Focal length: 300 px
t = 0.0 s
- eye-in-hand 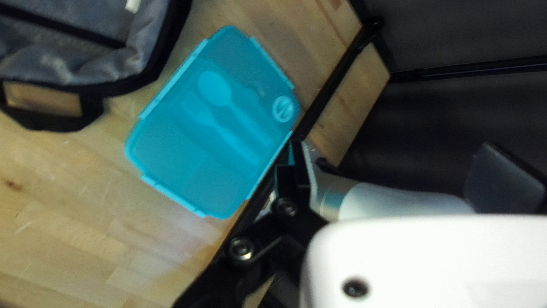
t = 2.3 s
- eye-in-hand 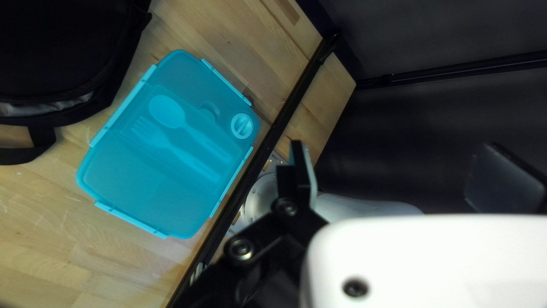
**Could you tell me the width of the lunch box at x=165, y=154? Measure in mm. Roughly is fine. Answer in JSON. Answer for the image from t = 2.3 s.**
{"answer_mm": 242}

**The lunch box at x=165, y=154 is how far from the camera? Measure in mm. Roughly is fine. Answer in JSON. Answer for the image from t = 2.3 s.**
{"answer_mm": 404}

